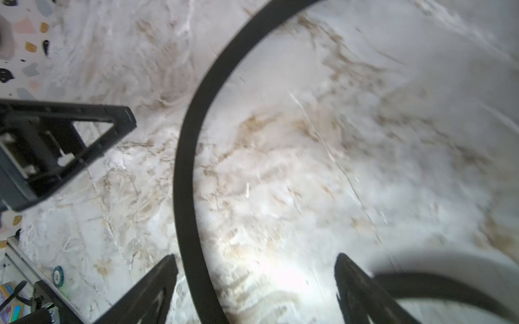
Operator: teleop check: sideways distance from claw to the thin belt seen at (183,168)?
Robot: 4.0 inches to the left
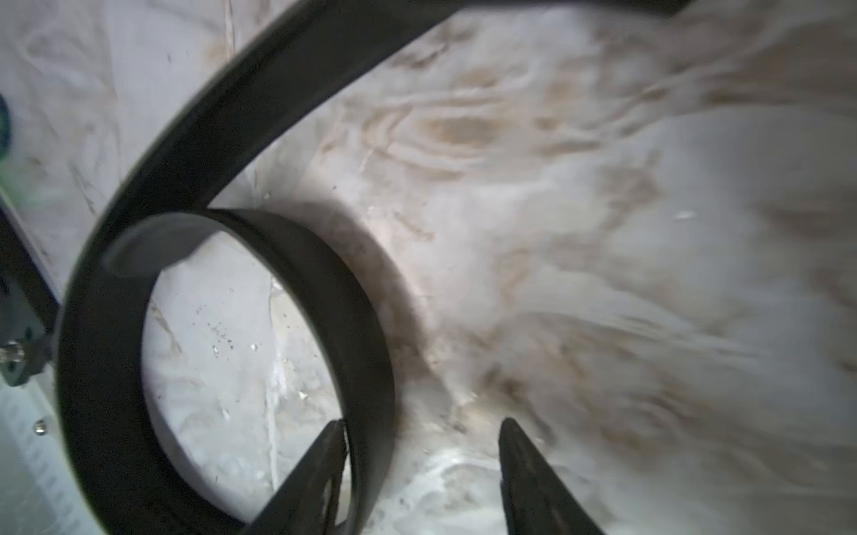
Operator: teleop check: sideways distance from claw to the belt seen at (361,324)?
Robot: 1.0 inches to the left
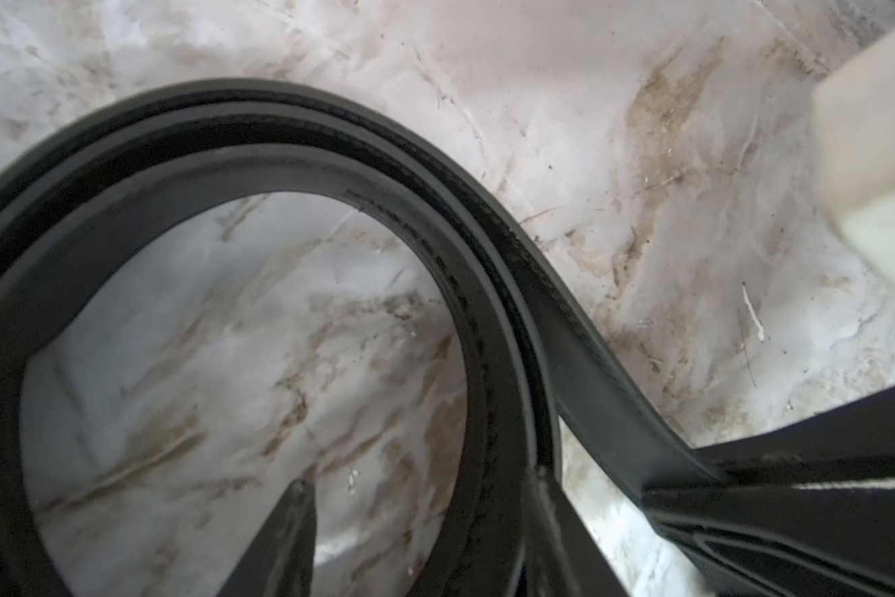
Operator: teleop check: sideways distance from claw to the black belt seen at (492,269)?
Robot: 0.8 inches to the right
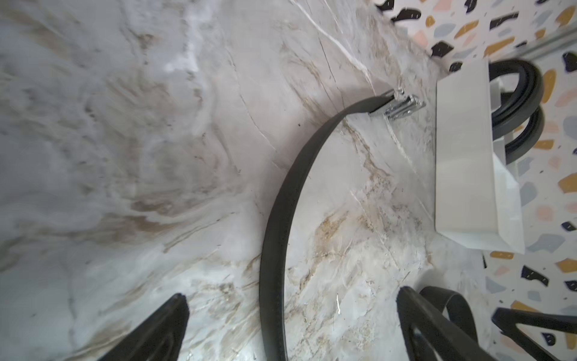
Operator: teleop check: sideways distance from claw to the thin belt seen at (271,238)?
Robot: 0.4 inches to the left
